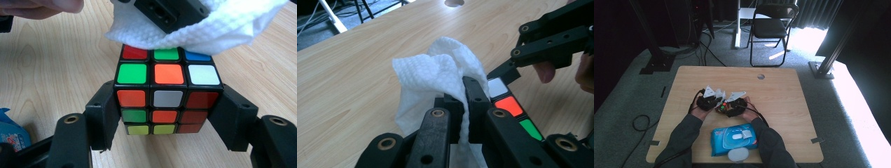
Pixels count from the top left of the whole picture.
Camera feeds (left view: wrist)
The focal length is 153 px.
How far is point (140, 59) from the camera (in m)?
0.08
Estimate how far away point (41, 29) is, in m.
0.24
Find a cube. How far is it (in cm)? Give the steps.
Pixel: (167, 94)
Opposite edges: (115, 89), (222, 89)
Size in pixels = 222 - 115 = 107 px
Physical size ≈ 4.9 cm
Distance from the camera = focal length × physical size / size in pixels = 153 × 4.9 / 107 = 7.0 cm
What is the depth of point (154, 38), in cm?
8.6
